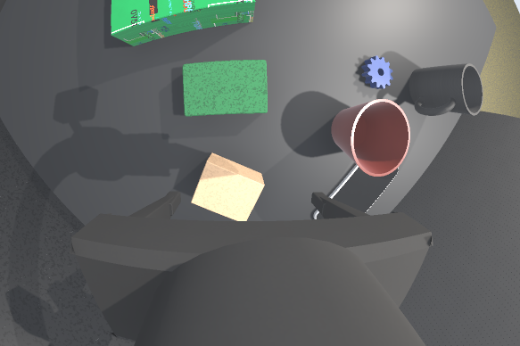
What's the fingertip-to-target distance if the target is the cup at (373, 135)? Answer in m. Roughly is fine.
around 0.20 m
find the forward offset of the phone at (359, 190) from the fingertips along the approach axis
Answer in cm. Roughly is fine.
around 11 cm
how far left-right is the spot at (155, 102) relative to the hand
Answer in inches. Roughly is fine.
left: 4 in
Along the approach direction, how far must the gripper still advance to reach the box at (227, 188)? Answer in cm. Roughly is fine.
around 8 cm
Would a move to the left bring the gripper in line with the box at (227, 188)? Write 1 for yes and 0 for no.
1
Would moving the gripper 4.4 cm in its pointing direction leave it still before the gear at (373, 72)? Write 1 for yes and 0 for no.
1
